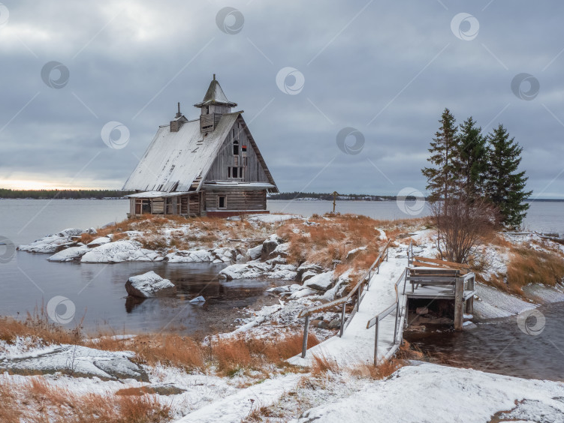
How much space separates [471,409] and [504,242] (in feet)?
75.0

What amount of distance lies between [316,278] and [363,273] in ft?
7.78

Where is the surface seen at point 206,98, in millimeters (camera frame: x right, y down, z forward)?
(-8115, -12201, 45902)

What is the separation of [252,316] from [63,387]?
1037 centimetres

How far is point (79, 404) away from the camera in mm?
5785

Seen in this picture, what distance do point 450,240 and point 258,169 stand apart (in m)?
27.9

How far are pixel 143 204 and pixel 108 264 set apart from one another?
18872 millimetres

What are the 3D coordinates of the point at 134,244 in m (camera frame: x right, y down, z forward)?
(-11.10, 2.46, 32.08)

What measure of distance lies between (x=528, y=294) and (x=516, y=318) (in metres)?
3.86

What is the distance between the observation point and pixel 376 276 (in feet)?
64.1

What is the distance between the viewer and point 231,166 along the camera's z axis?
43.5 m

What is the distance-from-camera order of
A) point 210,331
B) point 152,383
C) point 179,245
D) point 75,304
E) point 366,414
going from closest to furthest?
point 366,414, point 152,383, point 210,331, point 75,304, point 179,245

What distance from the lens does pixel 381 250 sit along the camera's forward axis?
24763 mm

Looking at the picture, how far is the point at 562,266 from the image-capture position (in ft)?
83.9

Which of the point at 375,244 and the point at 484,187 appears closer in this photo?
the point at 375,244

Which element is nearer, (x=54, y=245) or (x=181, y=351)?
(x=181, y=351)

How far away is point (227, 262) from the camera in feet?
99.2

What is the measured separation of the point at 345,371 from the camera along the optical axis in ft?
28.7

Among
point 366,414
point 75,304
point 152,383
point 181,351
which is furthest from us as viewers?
point 75,304

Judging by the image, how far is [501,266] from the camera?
22.3 meters

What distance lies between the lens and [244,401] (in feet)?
22.3

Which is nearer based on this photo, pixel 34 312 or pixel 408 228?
pixel 34 312

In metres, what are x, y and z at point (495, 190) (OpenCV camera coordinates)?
(16.99, -1.65, 34.13)
